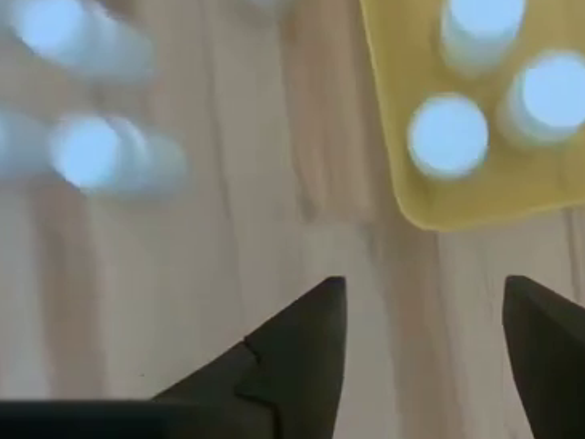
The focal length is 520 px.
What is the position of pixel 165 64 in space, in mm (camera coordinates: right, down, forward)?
(-78, -98, 341)

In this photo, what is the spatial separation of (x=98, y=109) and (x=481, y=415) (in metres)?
0.305

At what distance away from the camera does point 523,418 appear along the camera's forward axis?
294mm

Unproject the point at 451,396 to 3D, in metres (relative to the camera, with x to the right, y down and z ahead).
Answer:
(0.095, 0.107, 0.304)

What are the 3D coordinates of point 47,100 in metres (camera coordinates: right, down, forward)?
(-0.155, -0.077, 0.360)

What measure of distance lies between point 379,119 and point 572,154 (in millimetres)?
118

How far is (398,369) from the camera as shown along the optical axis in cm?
31.1

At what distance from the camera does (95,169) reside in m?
0.274

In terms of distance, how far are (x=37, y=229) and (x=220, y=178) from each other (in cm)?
12.5

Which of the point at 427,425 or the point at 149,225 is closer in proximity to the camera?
the point at 427,425

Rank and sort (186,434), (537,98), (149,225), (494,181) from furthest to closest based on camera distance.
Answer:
(149,225), (494,181), (537,98), (186,434)

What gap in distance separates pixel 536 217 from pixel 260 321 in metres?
0.179

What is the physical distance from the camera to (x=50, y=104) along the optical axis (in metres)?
0.359

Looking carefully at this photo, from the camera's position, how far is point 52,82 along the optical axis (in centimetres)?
35.9

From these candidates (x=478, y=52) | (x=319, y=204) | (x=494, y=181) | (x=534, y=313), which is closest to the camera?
(x=534, y=313)

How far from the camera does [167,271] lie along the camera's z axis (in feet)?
1.126

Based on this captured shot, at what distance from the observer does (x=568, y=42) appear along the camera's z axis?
28.3 cm

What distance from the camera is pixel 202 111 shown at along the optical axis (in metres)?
0.336

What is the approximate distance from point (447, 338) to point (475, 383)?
0.103ft

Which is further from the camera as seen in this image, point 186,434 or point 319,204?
point 319,204

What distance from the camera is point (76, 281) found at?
35.7cm

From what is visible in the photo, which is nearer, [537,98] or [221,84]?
[537,98]

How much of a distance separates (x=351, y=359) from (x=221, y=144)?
6.10 inches
